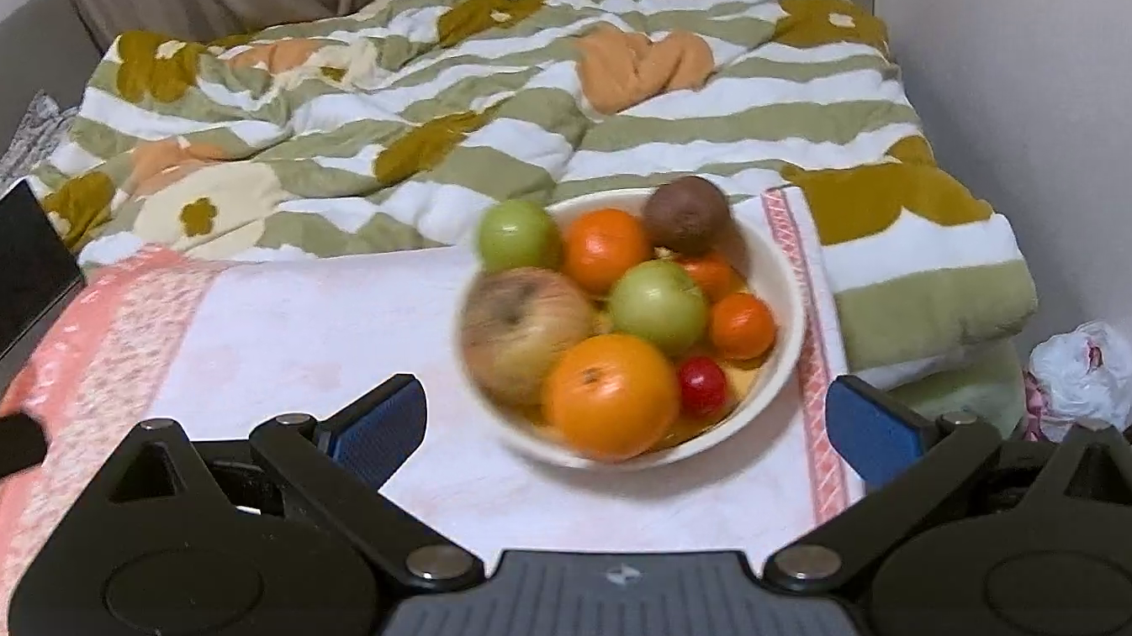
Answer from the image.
Q: To get the small orange at [743, 324] onto the brown fruit at [687, 215], is the required image direction down or up?
A: Up.
Q: Can you tell me if the crumpled plastic bag at [1083, 366] is right or left of the blotchy apple in this shot?
A: Right.
Q: quick one: does the bowl at [789, 295] move right or left to get to the blotchy apple?
A: Left.
Q: I'm curious, is the brown fruit at [687, 215] wider than 0.03 meters? (Y/N)
A: Y.
Q: how far and which way, in camera directions (left/right, up/down, forward/back), is the bowl at [789, 295] from the small red fruit at [702, 383]? [meters] No need to be exact.
A: Right by 0.05 meters / up by 0.04 meters / forward by 0.03 meters.
Q: Taking the crumpled plastic bag at [1083, 366] as the fixed target, in which direction, right or left, must the brown fruit at [687, 215] travel within the frame?
A: Right.
Q: Compared to the blotchy apple, which way vertically is the brown fruit at [687, 215] in the image, down or up?
A: Up.
